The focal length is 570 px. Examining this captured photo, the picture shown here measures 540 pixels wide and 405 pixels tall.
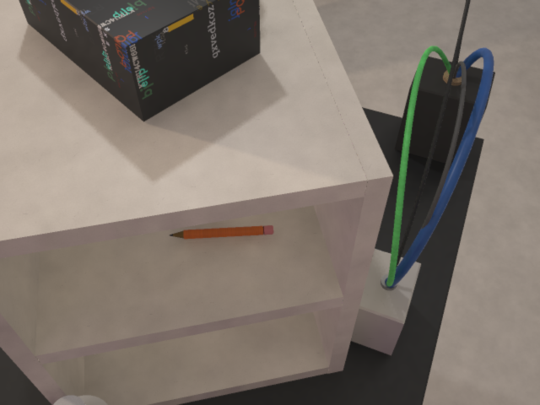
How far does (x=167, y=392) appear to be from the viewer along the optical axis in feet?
1.975

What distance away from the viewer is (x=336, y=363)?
0.613 meters

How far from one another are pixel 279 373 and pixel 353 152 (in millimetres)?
319

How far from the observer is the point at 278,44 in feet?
1.517

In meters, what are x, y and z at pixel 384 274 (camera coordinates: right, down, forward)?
(0.124, 0.078, 0.616)

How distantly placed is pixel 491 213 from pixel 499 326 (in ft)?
1.210

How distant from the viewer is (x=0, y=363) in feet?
2.101

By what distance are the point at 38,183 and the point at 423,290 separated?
0.486 metres

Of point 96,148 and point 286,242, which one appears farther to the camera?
point 286,242

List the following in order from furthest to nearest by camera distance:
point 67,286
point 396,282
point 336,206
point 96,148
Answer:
point 396,282
point 67,286
point 336,206
point 96,148

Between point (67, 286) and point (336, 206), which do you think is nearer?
point (336, 206)

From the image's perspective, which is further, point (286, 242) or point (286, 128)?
point (286, 242)

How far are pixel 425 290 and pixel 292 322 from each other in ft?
0.571

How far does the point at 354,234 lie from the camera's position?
42.6 centimetres

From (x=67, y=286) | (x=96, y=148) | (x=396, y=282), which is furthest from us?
(x=396, y=282)

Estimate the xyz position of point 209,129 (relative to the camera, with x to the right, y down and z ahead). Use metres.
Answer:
(-0.043, -0.052, 0.402)

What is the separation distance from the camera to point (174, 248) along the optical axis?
0.527 meters

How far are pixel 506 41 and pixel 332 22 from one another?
2.204 ft

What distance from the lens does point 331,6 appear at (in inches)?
91.40

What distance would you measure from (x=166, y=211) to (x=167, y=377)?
318 millimetres

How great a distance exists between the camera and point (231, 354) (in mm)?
628

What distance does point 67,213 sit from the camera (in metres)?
0.356

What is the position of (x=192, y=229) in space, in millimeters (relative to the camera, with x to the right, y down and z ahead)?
(-73, 25, 541)
